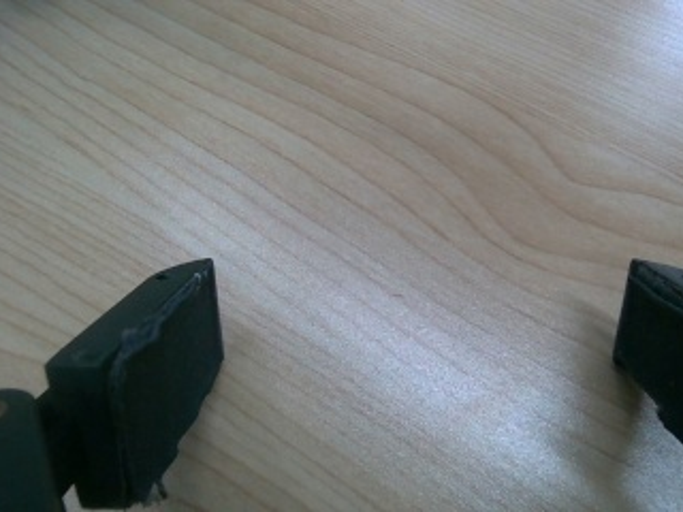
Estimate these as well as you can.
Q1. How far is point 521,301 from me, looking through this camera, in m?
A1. The depth is 0.10 m.

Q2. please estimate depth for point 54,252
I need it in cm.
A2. Point 54,252 sits about 12 cm away.

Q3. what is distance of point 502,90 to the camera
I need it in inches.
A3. Roughly 5 in from the viewpoint.

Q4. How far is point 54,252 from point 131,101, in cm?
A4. About 5 cm, straight-line.

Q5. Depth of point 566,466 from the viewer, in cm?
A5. Around 9 cm.

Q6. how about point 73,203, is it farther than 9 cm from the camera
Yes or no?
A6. yes

